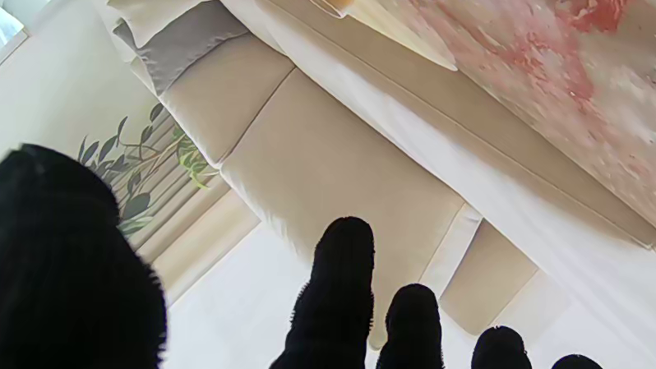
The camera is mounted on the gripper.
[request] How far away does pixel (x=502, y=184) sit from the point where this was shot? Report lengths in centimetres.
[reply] Maybe 55.7 centimetres.
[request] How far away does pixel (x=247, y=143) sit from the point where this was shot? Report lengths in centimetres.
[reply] Maybe 74.9 centimetres.
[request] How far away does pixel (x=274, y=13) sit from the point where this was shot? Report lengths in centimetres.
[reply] Maybe 85.1 centimetres.
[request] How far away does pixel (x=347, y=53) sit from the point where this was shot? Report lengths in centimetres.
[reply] Maybe 73.9 centimetres.
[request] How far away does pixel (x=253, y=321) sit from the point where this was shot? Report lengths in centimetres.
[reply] Maybe 63.4 centimetres.
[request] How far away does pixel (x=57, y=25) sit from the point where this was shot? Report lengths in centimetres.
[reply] Maybe 111.0 centimetres.
